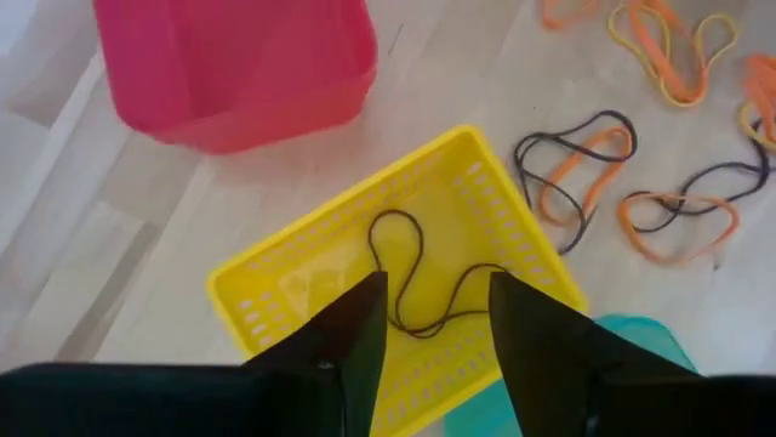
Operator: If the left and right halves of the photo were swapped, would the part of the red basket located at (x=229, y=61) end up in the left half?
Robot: no
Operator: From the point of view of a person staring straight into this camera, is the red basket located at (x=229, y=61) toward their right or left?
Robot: right
